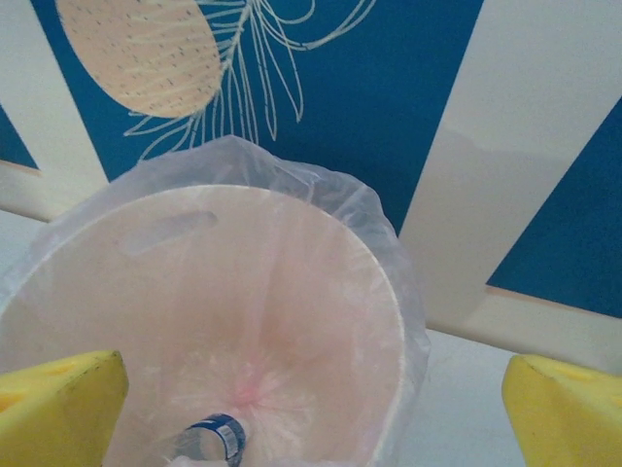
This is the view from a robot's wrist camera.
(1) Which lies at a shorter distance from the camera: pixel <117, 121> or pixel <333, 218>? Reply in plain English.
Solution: That would be pixel <333, 218>.
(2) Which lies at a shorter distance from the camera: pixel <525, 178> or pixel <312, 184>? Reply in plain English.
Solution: That would be pixel <312, 184>.
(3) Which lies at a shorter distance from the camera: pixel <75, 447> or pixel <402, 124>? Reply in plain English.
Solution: That would be pixel <75, 447>.
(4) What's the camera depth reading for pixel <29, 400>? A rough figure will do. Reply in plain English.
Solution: 7 cm.
